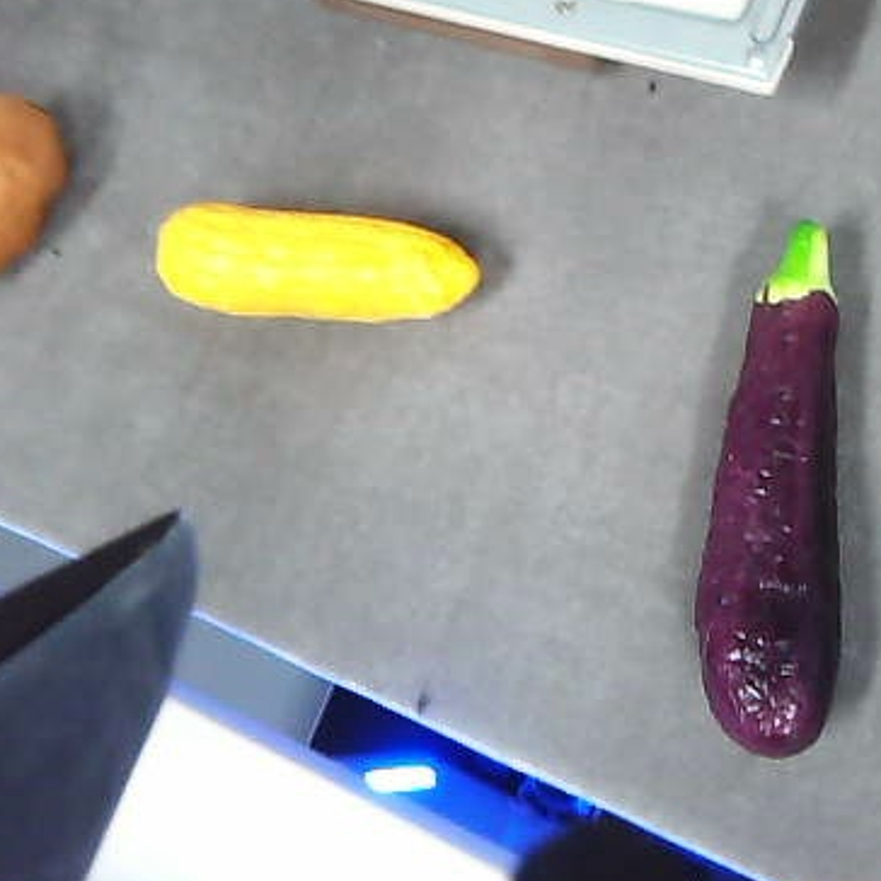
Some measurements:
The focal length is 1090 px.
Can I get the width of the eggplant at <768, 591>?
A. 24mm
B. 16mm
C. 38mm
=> C
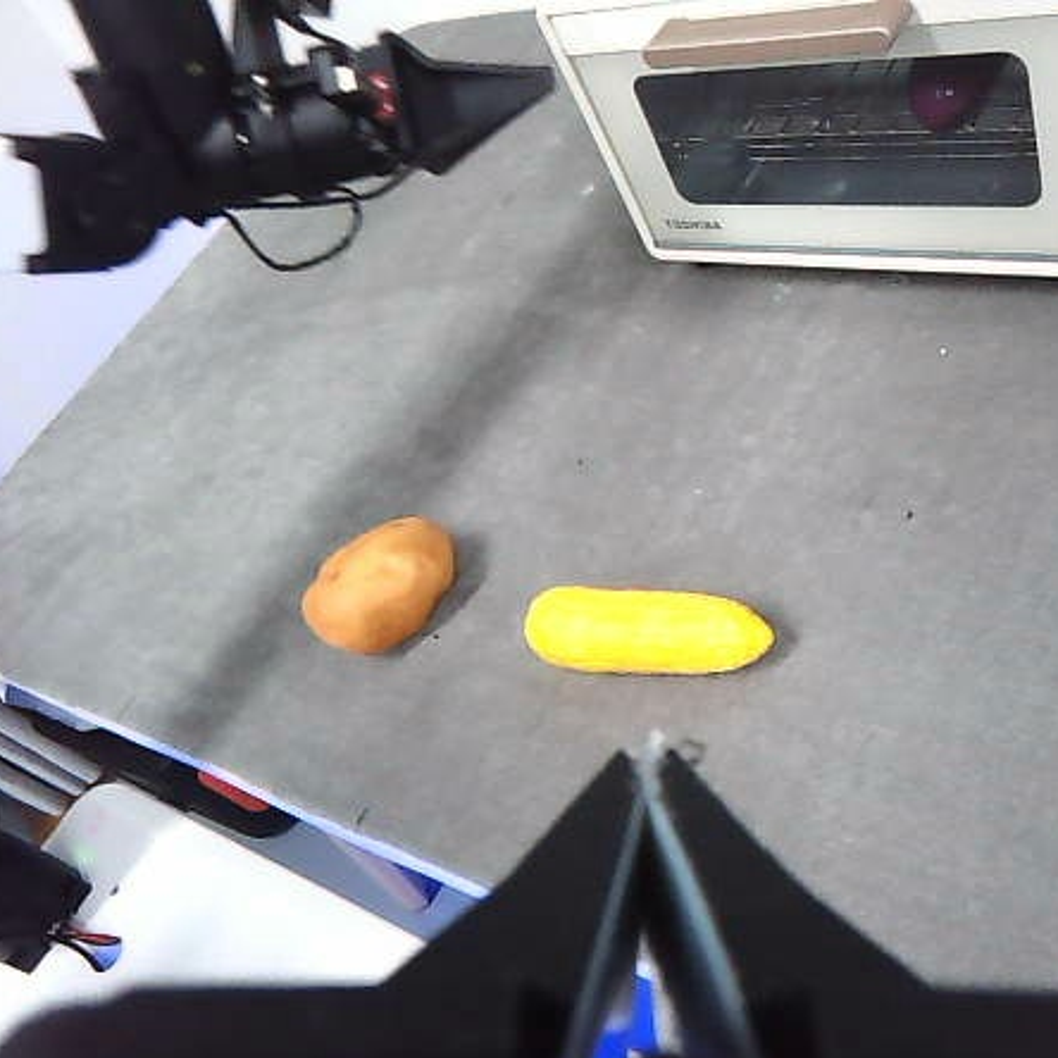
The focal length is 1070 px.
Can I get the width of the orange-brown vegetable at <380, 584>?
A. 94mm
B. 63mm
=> B
